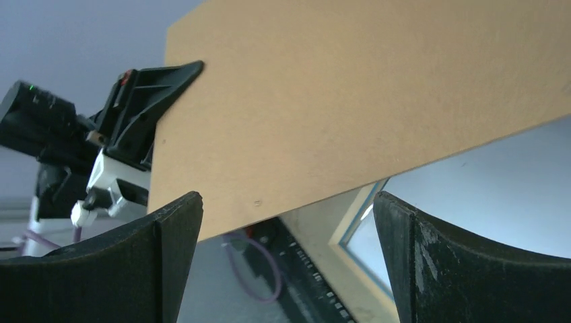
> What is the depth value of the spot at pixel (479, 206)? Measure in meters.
0.340 m
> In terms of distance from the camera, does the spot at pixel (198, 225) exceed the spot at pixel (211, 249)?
no
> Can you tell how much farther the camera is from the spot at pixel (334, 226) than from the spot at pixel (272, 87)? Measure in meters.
0.244 m
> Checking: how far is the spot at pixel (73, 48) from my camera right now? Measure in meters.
0.539 m
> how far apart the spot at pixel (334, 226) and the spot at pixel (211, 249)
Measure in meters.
0.365 m
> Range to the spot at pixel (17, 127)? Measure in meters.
0.290 m
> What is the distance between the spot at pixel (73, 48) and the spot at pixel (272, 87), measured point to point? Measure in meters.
0.519 m
